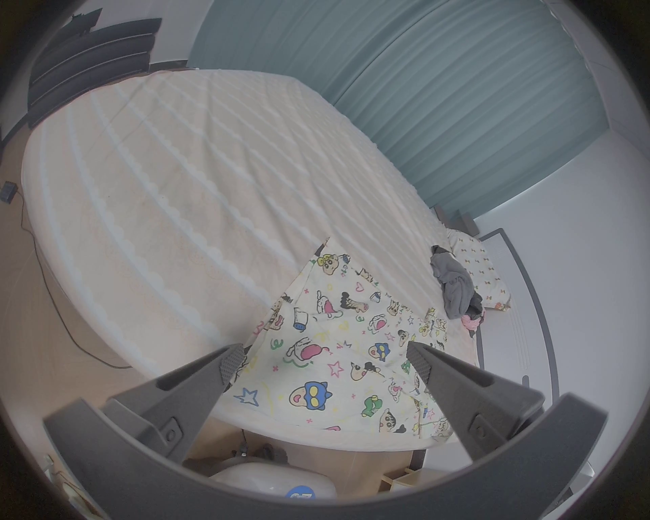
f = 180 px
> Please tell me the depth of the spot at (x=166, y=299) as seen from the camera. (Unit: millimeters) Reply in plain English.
The camera sees the spot at (x=166, y=299) at a depth of 155 mm.
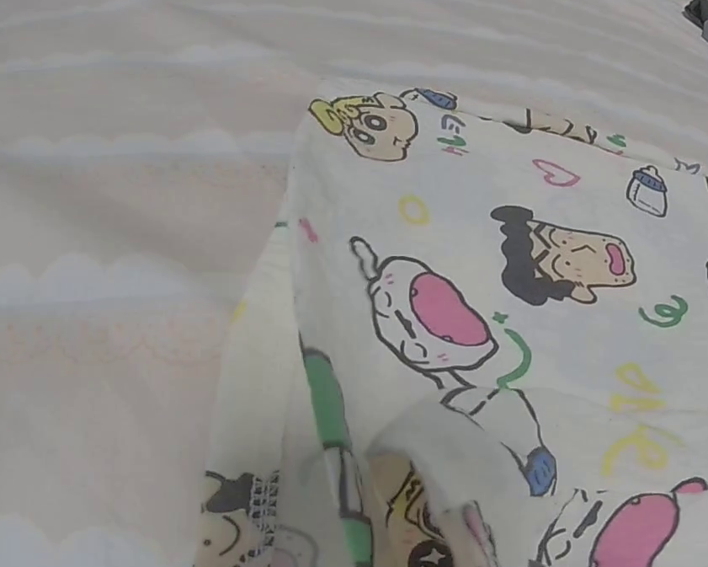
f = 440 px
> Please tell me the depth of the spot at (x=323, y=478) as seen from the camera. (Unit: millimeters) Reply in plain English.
The camera sees the spot at (x=323, y=478) at a depth of 98 mm.
